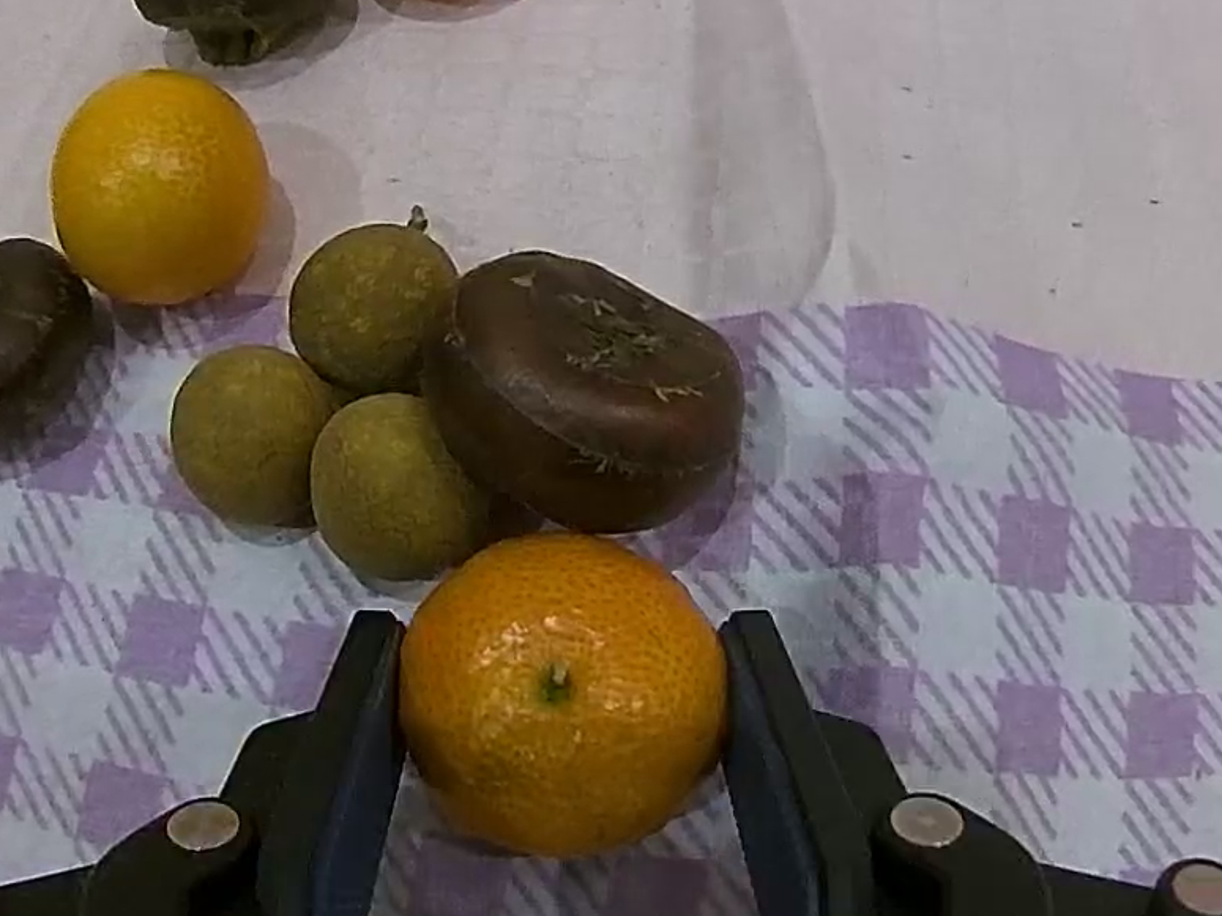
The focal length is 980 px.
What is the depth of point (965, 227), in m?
0.15
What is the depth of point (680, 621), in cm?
10.6
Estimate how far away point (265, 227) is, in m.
0.16
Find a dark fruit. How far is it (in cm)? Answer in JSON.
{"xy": [577, 393], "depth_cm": 11.2}
